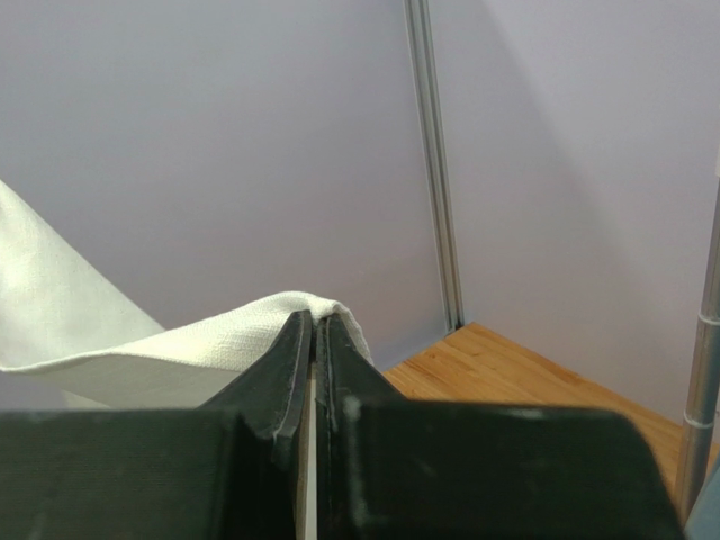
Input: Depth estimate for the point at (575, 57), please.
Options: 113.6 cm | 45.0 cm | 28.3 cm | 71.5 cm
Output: 71.5 cm
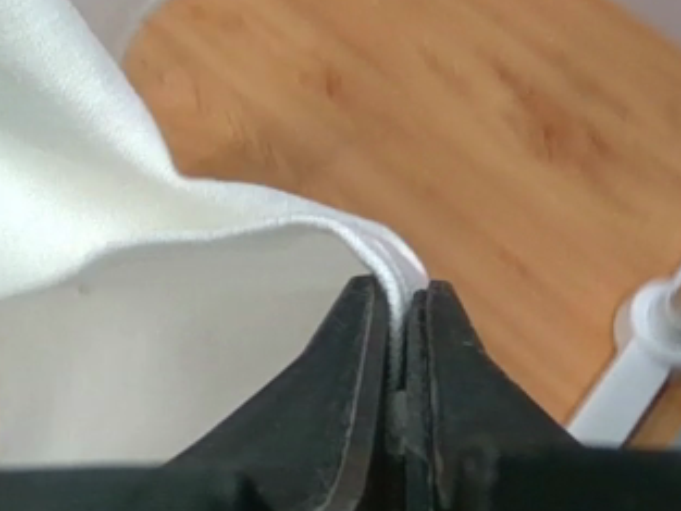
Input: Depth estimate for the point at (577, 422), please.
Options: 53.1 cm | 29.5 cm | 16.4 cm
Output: 53.1 cm
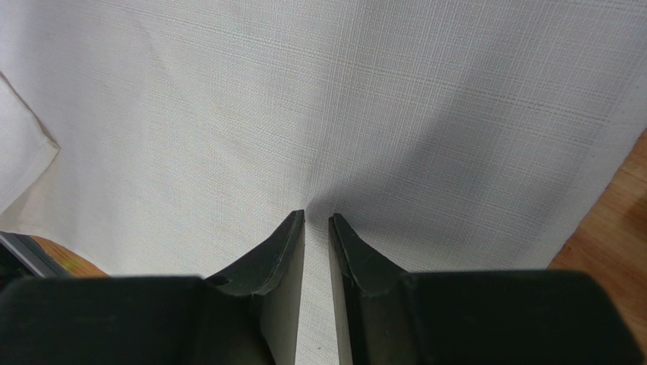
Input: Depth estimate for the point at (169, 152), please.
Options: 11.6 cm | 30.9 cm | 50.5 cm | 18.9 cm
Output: 18.9 cm
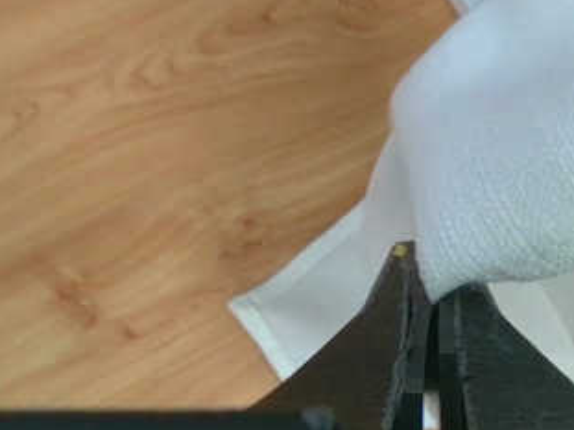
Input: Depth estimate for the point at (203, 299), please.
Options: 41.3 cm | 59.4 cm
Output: 41.3 cm
